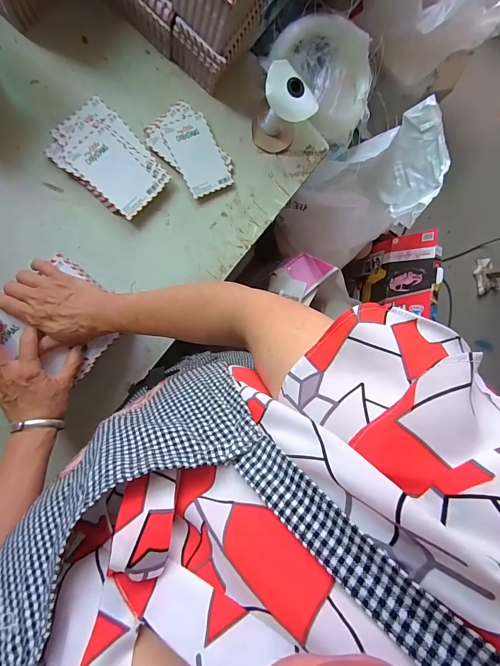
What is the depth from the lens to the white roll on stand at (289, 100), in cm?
55.1
